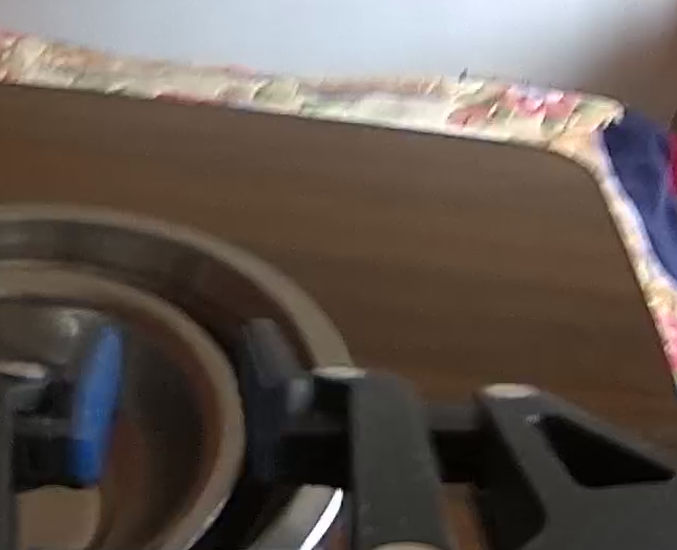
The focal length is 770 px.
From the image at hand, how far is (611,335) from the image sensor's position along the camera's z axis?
12.42 inches

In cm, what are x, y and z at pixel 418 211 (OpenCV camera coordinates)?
(4.1, -3.2, 39.8)

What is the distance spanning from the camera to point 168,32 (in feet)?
7.189

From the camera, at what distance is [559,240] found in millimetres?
386

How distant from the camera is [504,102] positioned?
54.69 inches

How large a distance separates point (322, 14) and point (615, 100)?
895mm

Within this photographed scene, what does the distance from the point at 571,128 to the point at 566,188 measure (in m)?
0.924

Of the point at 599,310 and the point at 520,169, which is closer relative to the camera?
the point at 599,310

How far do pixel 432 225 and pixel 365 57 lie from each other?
1.879 metres

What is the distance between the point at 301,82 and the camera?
1.443 meters

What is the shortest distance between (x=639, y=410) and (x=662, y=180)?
3.415 ft

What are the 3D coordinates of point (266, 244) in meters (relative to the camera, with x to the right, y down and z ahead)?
(-0.033, -0.014, 0.353)

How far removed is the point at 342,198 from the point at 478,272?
0.090 meters

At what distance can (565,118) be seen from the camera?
52.44 inches

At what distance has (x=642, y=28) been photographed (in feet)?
6.668

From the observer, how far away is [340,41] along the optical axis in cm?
215.4

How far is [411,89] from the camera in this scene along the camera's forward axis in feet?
4.664

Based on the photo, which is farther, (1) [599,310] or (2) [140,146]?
(2) [140,146]

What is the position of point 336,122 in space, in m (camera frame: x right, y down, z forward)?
(-0.001, -0.099, 0.501)

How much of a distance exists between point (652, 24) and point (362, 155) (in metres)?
1.906
